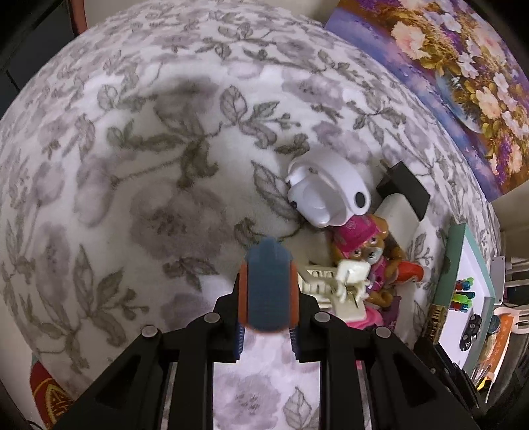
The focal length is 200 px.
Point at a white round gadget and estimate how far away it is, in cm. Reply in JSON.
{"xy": [327, 192], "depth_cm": 12.3}
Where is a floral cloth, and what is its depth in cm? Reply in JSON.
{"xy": [147, 150], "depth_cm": 13.4}
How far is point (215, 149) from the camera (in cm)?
14.6
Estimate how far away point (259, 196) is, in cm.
14.7
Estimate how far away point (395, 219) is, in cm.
14.2
